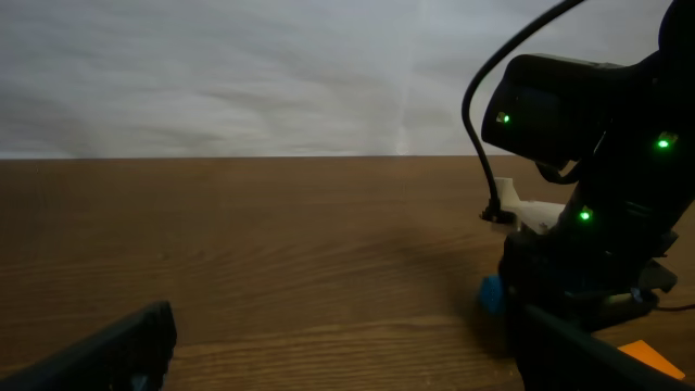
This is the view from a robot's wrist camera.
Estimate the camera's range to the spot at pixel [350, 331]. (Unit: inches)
Maybe 12.3 in.
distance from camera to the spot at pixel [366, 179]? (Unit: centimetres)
About 57.7 cm from the camera.
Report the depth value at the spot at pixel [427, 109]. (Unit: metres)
Around 0.644 m.
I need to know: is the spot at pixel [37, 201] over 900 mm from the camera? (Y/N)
N.
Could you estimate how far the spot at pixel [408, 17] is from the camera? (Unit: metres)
0.560 m, roughly.
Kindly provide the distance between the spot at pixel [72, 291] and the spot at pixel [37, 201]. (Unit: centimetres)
My estimate is 20.5 cm.
